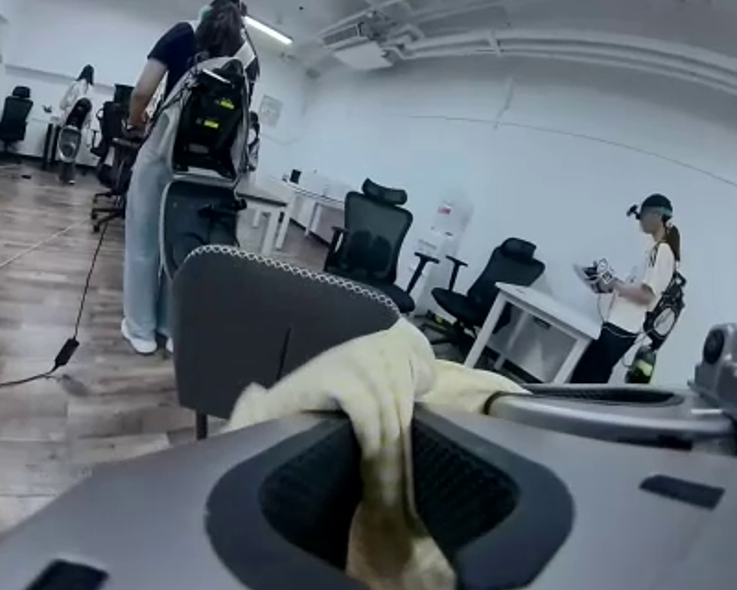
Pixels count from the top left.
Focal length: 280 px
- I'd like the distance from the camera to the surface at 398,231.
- 6.3 feet
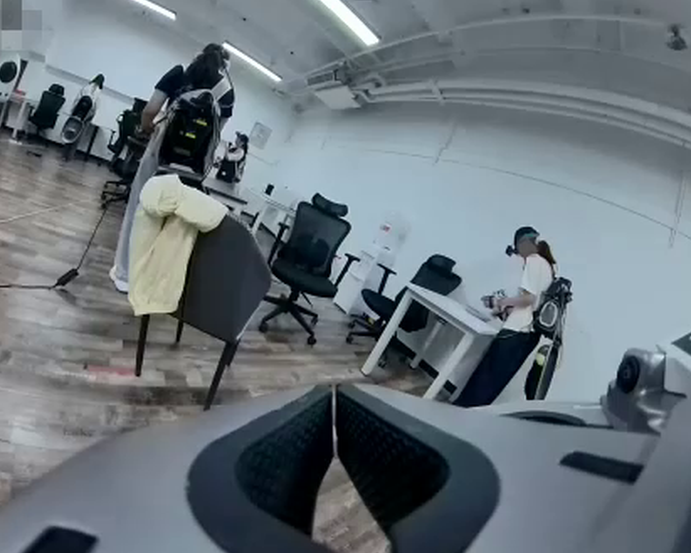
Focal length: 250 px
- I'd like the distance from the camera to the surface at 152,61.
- 9.5 feet
